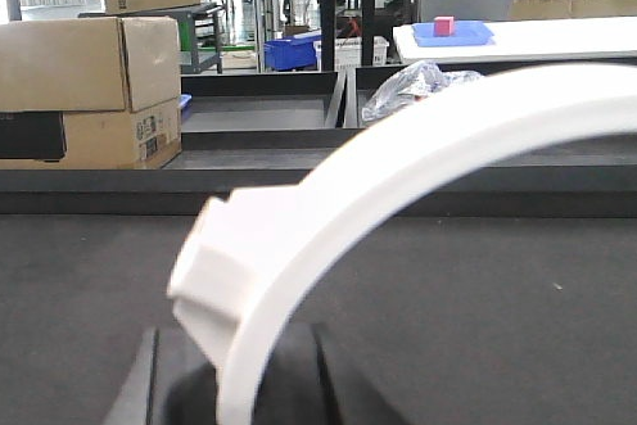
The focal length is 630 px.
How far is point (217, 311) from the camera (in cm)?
8.7
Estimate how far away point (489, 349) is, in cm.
62.5
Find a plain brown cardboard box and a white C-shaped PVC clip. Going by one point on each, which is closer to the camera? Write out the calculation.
Plain brown cardboard box: at (107, 72), depth ~ 91.0 cm
White C-shaped PVC clip: at (261, 247), depth ~ 8.7 cm
Compare the depths: 8.7 < 91.0
Closer: white C-shaped PVC clip
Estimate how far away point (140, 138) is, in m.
0.97
